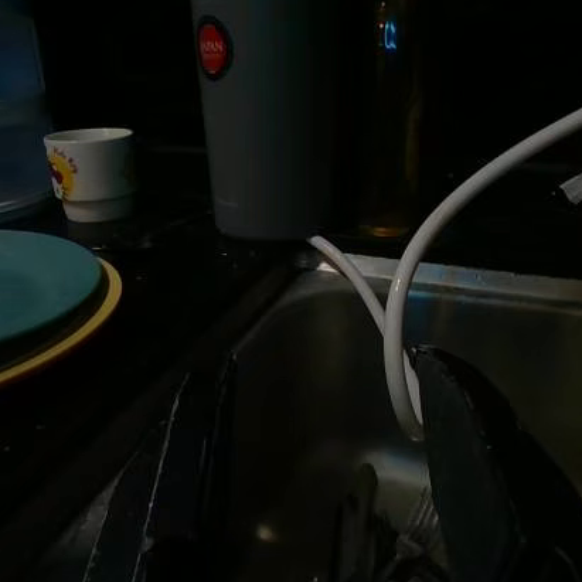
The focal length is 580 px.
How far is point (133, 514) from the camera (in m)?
0.07
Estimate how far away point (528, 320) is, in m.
0.44
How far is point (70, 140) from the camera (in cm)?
52.6
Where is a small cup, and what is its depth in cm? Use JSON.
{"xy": [89, 159], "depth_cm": 53.0}
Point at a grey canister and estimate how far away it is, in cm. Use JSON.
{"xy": [262, 13], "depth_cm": 41.6}
